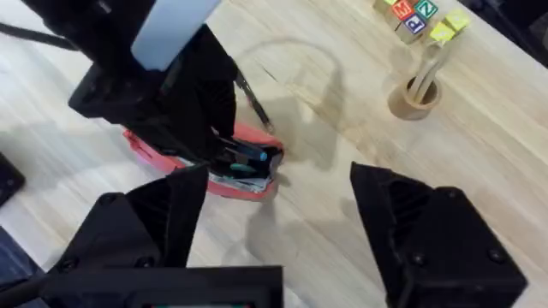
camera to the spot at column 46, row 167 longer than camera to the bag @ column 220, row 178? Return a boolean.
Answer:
true
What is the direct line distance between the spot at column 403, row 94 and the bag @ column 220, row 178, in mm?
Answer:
284 mm
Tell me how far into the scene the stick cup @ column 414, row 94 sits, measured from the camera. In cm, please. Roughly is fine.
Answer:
45 cm
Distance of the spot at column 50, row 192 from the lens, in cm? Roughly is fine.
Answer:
48 cm
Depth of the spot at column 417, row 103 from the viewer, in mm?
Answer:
446 mm
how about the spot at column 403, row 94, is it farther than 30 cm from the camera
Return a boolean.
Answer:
true
